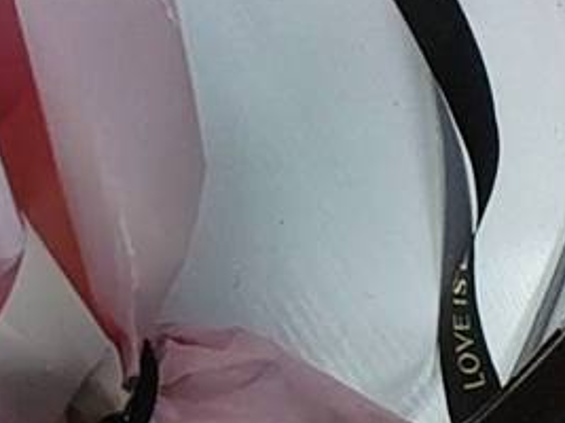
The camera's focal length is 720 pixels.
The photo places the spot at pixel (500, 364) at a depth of 33.7 cm.
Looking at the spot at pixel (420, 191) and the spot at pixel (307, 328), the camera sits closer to the spot at pixel (307, 328).
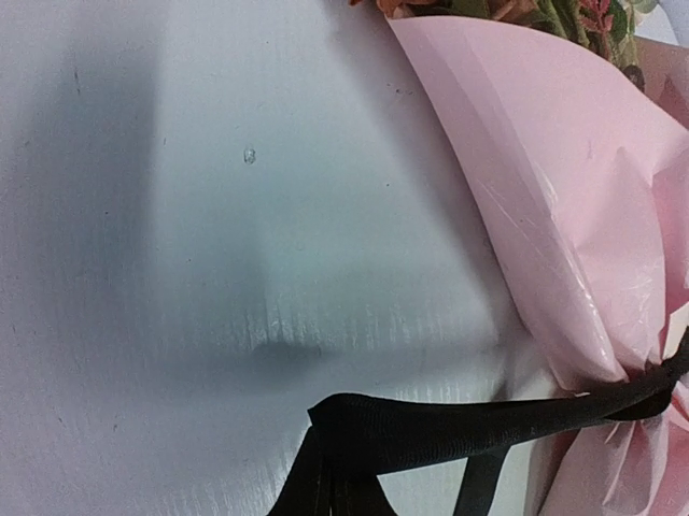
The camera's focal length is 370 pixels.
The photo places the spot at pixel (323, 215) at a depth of 11.3 cm.
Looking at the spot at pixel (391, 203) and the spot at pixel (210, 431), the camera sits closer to the spot at pixel (210, 431).
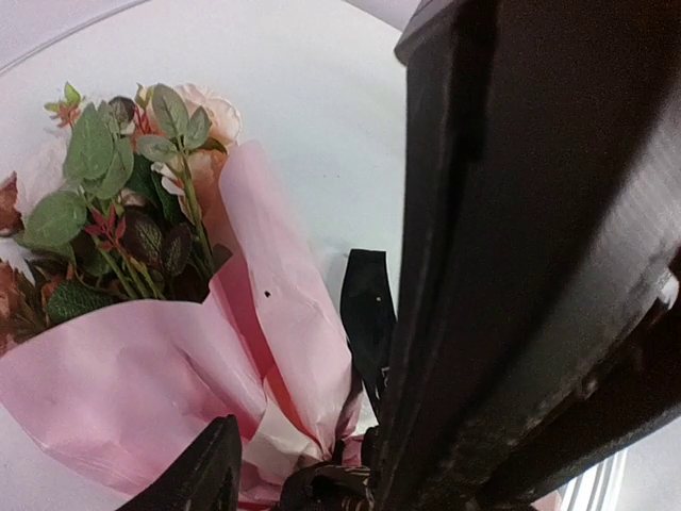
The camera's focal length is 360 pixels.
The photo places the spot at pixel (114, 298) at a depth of 17.8 cm.
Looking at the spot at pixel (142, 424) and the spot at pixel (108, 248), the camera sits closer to the spot at pixel (142, 424).
